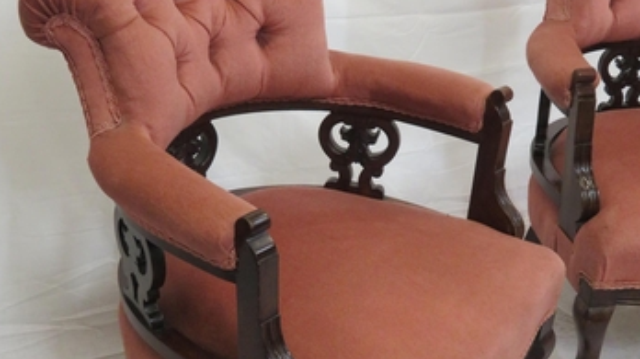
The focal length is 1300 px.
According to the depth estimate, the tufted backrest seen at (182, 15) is one hundred sixty-eight centimetres from the camera.
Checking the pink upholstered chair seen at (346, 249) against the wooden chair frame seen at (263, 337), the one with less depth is the wooden chair frame.
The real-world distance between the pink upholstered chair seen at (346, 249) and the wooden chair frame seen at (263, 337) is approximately twenty-seven centimetres.
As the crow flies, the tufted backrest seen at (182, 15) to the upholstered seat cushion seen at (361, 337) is fifty centimetres.
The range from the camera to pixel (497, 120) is one hundred seventy-two centimetres.
